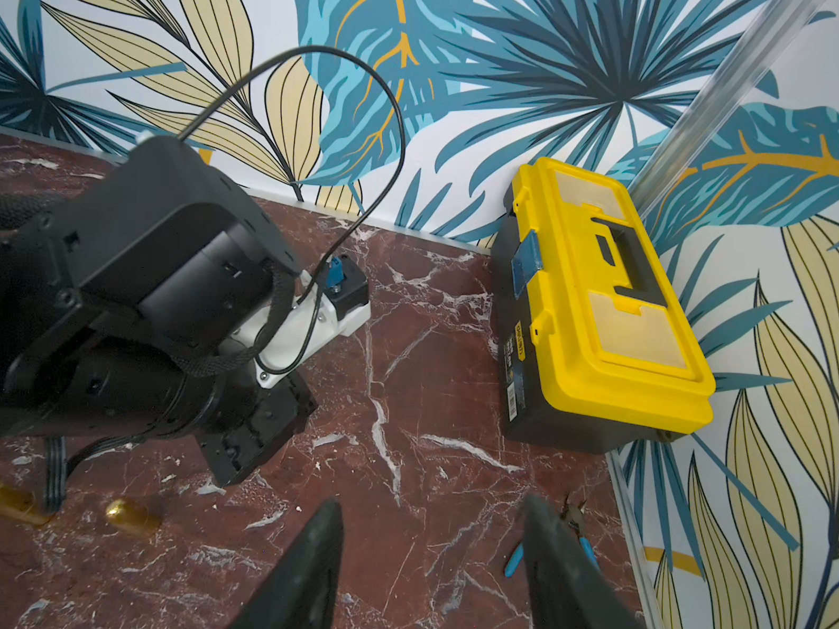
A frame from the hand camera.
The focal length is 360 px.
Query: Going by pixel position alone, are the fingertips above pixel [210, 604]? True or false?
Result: true
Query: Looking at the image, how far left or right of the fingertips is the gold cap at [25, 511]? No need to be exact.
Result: 31 centimeters left
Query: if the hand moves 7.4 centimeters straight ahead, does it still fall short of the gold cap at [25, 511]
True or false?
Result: true
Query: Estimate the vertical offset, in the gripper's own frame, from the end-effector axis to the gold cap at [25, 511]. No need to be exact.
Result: 16 centimeters down
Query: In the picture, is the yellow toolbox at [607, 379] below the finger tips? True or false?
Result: false
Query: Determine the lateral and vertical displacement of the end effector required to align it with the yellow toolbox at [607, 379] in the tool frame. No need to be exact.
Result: 16 centimeters right; 10 centimeters down
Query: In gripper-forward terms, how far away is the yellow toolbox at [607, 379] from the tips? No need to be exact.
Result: 20 centimeters
